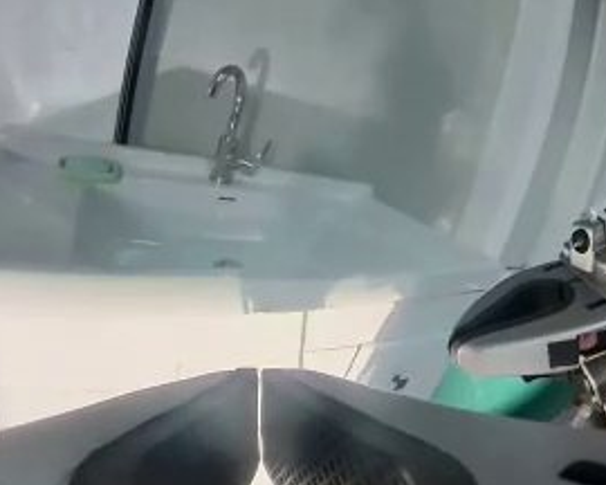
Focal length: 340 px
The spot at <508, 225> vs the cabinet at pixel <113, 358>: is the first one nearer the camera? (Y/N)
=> N
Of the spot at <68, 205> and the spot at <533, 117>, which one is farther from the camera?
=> the spot at <533, 117>
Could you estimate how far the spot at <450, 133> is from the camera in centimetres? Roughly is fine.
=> 135 cm
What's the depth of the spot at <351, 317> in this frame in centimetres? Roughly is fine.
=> 50 cm
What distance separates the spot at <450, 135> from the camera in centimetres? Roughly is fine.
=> 135 cm
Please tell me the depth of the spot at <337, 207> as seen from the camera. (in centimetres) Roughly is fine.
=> 90 cm
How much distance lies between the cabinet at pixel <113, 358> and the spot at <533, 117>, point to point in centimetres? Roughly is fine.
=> 182 cm
